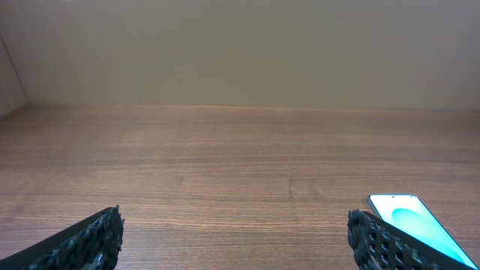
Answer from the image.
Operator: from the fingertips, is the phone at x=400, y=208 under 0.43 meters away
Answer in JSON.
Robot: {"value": true}
